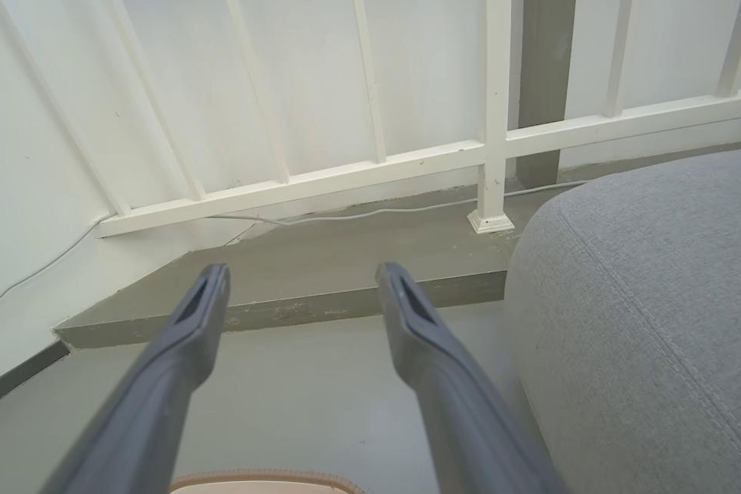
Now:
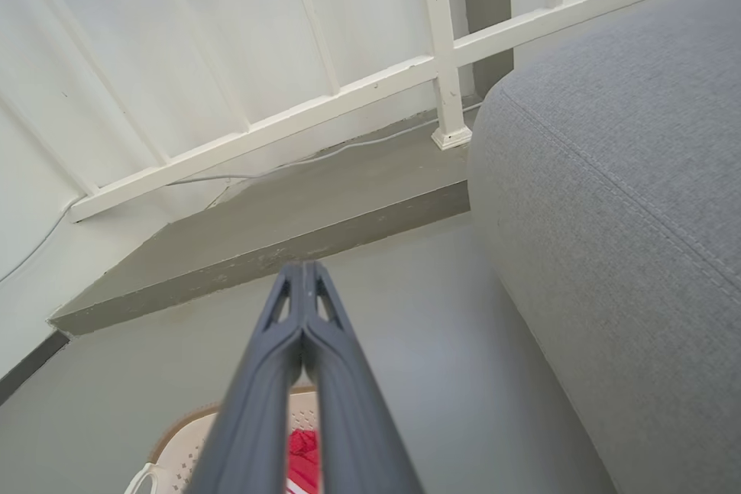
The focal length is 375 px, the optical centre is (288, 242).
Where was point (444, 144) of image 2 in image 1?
[479, 228]
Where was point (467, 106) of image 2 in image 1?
[508, 192]
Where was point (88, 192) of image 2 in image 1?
[119, 211]
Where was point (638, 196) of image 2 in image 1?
[703, 381]
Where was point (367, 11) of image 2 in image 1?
[422, 85]
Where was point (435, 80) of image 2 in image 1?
[480, 166]
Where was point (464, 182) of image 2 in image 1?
[496, 274]
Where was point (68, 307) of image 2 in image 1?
[75, 319]
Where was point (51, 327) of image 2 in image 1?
[54, 337]
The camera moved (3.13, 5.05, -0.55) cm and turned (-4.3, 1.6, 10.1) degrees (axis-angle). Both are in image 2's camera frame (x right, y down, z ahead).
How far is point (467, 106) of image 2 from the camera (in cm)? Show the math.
Match in image 1: (508, 192)
Lens distortion: small
Without the rotation = (508, 192) rotated by (4.3, -1.6, -10.1) degrees = (483, 127)
Shift in y = 127 − 106 = 21 px
Pixels from centre = 127 − 242 = -115 px
Depth = (focal length × move down − pixels from centre × move ahead) / shift = (375 × 5.05 − (-115) × (-0.55)) / 21 = (1893.75 − 63.25) / 21 = 1830.5 / 21 = 87.2 cm
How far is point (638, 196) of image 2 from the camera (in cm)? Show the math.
Match in image 1: (703, 381)
Lens distortion: too large to triangulate
Depth ≈ 22.1 cm
